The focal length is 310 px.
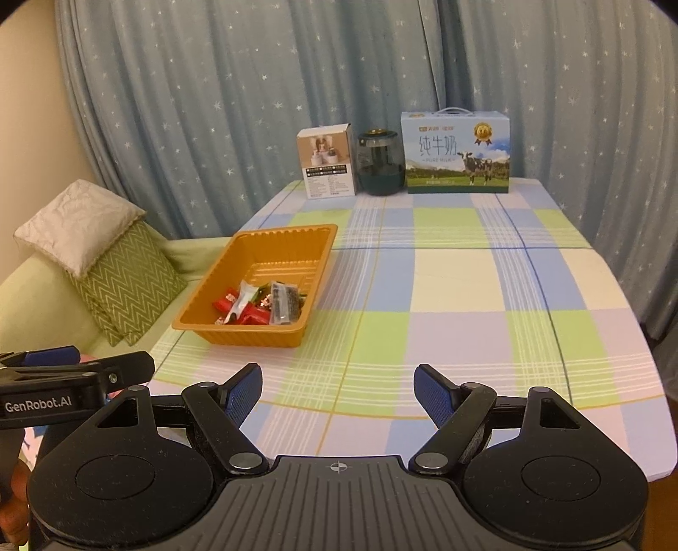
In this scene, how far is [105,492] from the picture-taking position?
1.51 inches

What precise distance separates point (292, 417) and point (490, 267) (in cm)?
40.8

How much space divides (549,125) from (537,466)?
1.071 metres

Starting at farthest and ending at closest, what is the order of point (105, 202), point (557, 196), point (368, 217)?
point (105, 202) > point (557, 196) > point (368, 217)

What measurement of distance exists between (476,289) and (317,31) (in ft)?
2.810

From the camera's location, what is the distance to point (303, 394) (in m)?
0.385

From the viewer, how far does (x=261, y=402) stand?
0.386 meters

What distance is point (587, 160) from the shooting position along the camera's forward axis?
72.9 cm

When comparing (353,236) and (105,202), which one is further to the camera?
(105,202)

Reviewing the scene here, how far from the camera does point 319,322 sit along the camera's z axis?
0.483 m

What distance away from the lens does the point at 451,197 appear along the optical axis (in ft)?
2.435

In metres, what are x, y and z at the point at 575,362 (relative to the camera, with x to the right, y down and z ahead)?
(0.316, 0.092, 0.329)

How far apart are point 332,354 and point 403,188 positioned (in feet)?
1.875

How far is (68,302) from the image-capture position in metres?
0.904

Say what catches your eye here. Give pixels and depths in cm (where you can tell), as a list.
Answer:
- dark clear packet (284, 303)
- orange tray (314, 237): 59.1 cm

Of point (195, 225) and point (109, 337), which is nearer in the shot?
point (109, 337)

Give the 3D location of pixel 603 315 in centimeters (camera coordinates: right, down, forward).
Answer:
(41.8, 3.5, 36.9)

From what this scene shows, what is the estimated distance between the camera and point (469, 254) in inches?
21.64
